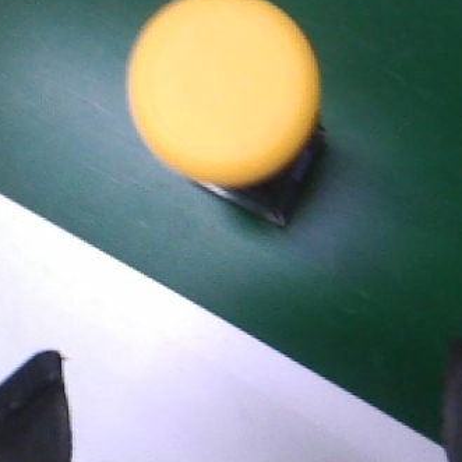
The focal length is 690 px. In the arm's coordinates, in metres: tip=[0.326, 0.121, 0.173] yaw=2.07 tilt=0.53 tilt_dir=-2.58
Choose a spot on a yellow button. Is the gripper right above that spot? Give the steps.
Yellow button: at (222, 66)
Where the gripper would land: (284, 358)
Offset right in the picture: about -0.006 m
Offset up in the picture: about 0.054 m
Picture right, in the arm's axes = (cos(yaw), sin(yaw)) = (cos(2.07), sin(2.07)) = (-0.479, 0.878)
Picture up, in the arm's axes = (-sin(yaw), cos(yaw)) = (-0.878, -0.479)
Move = offset right * picture right + offset up * picture up = -0.006 * (-0.479, 0.878) + 0.054 * (-0.878, -0.479) = (-0.045, -0.031) m
Goal = tip + move = (0.326, 0.121) + (-0.045, -0.031) = (0.281, 0.090) m
Distance to move = sqrt((-0.045)^2 + (-0.031)^2) = 0.055 m
Lined up (within 0.02 m)? 0.055 >= 0.02, so no
